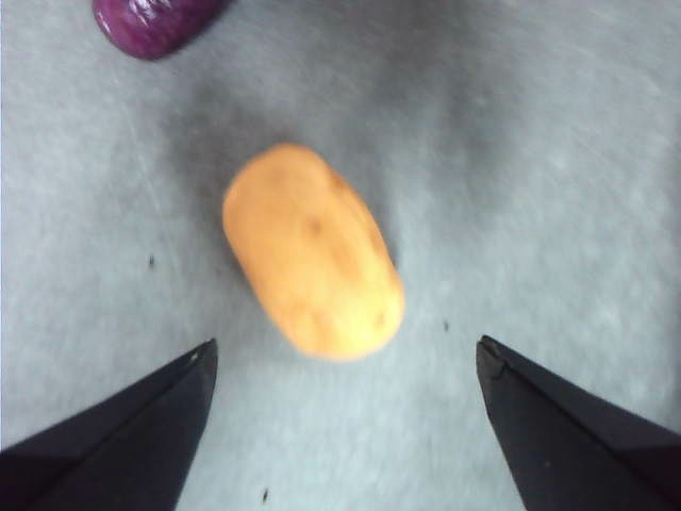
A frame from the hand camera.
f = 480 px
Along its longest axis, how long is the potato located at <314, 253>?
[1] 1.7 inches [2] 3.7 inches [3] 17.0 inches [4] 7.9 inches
2
